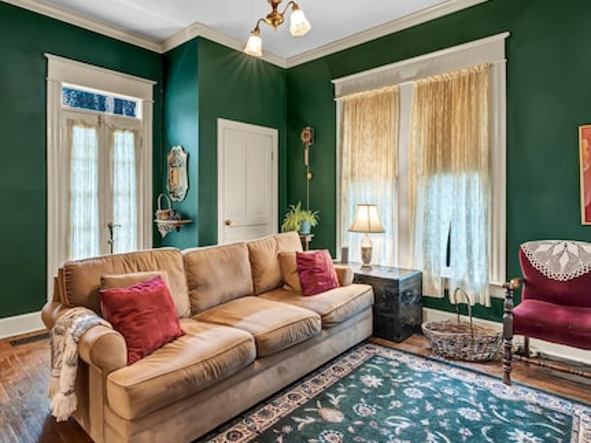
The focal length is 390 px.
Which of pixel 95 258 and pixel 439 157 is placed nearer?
pixel 95 258

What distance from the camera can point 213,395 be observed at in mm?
2138

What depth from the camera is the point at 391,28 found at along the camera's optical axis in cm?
423

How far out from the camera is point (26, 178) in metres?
3.58

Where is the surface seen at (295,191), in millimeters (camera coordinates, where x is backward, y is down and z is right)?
(-5327, -423, -12)

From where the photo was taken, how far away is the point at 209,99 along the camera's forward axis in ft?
14.4

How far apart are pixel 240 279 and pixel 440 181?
2.19 m

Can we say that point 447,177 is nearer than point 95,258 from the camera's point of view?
No

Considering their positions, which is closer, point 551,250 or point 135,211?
point 551,250

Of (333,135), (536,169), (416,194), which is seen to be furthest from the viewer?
(333,135)

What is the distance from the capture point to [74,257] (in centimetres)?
399

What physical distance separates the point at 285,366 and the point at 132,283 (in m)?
1.15

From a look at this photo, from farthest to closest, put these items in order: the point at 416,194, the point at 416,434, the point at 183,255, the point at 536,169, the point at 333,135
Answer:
the point at 333,135
the point at 416,194
the point at 536,169
the point at 183,255
the point at 416,434

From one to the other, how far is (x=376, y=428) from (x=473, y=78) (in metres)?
3.12

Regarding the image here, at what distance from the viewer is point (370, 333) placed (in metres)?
3.69

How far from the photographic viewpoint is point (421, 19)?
158 inches

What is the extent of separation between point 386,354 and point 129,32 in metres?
4.33

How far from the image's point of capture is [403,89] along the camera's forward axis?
4178mm

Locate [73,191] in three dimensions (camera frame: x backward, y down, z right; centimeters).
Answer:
(-393, -32, -235)

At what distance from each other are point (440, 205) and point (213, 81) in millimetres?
2852

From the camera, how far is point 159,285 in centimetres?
233

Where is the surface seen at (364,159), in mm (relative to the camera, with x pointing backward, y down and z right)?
(-4506, -719, 778)

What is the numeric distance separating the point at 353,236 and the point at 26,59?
3.90 metres
